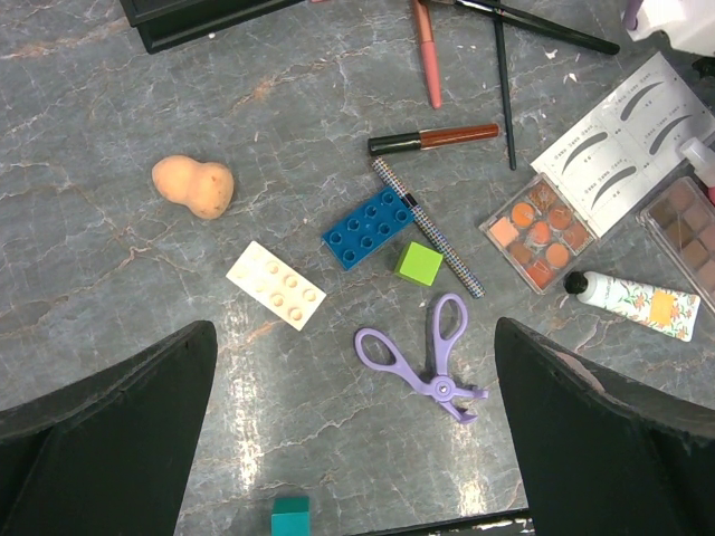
Question: Distance of the pink pencil from the lens (mm)? Digits only.
Answer: 367

Question: Is the lip gloss seen at [419, 140] located on the left relative to the gripper in this image?
Answer: nope

Question: How far away is the cream tube from the hand's fingertips (mm)? Digits only.
Answer: 321

Question: How far away from the viewer does the lip gloss seen at [419, 140] sit (mm)? Digits only.
Answer: 358

Question: left or right of the gripper, the pink pencil?
Answer: right

